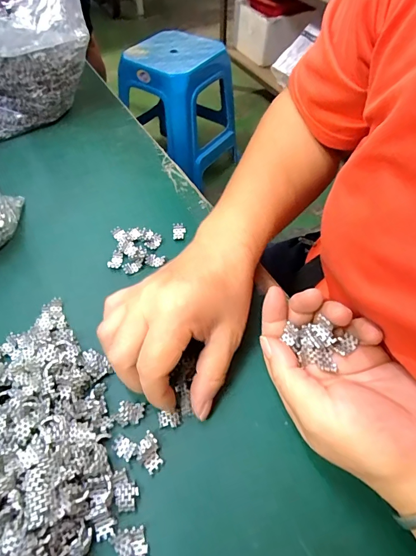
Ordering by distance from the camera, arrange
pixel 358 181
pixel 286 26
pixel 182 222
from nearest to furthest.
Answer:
pixel 358 181
pixel 182 222
pixel 286 26

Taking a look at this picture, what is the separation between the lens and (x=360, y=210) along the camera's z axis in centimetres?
21.8

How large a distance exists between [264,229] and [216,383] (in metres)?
0.114

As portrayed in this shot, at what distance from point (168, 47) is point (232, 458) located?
1191 mm

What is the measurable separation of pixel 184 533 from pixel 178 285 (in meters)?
0.139

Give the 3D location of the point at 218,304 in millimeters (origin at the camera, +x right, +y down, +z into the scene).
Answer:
(6, 16, 233)

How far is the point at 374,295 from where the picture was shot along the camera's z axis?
0.216m

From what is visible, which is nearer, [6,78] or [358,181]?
[358,181]

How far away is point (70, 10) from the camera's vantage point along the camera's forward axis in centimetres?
37.8

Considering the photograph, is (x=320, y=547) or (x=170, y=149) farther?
(x=170, y=149)

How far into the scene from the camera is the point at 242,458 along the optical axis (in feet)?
0.797

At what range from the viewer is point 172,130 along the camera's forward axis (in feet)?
3.555

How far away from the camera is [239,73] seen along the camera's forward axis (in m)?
1.627

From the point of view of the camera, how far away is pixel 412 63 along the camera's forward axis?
0.551 feet

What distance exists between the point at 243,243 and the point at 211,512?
0.537ft

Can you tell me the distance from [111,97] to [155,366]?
0.419 metres

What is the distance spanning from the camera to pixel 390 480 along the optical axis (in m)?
0.194

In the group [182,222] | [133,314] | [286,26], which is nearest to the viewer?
[133,314]

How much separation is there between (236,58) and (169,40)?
1.657ft

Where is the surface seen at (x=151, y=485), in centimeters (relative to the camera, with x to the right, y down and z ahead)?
(-3.6, 12.4, 23.5)

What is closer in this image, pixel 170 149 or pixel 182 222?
pixel 182 222

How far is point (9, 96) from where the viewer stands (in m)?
0.412

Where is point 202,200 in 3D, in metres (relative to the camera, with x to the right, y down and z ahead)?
(-0.006, -0.082, 0.366)
